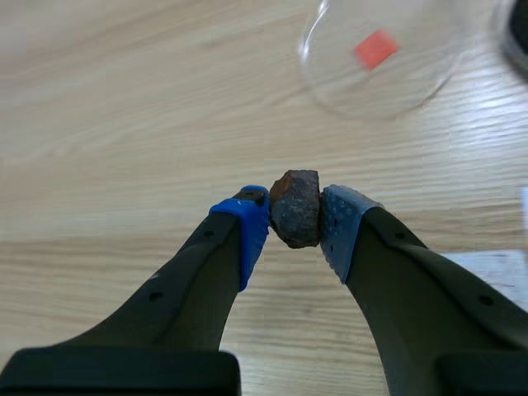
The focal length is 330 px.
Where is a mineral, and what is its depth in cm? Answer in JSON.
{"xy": [294, 207], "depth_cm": 13.1}
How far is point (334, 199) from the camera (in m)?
0.126
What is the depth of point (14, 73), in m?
0.367
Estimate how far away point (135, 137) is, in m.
0.264
